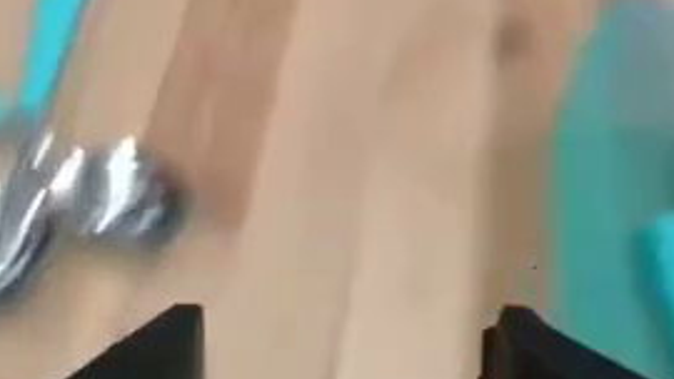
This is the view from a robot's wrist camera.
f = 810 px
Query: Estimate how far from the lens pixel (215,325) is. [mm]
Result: 287 mm
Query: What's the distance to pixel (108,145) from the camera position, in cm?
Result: 31.2 cm
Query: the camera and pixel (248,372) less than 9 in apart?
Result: No
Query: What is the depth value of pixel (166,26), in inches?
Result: 13.5 in
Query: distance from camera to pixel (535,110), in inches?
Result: 13.7 in
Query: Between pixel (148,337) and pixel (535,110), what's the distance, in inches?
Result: 11.1 in
